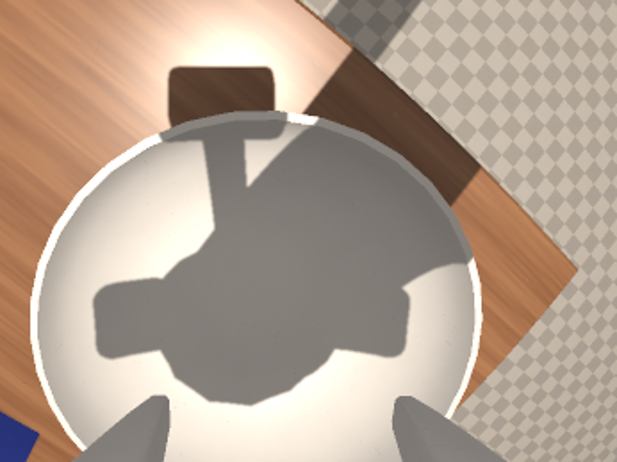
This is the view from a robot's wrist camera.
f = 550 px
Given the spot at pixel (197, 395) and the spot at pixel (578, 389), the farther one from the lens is the spot at pixel (578, 389).
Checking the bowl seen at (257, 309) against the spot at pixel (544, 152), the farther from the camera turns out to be the spot at pixel (544, 152).
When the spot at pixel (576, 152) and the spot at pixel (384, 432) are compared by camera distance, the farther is the spot at pixel (576, 152).
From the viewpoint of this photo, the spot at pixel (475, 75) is 85.6 centimetres away.
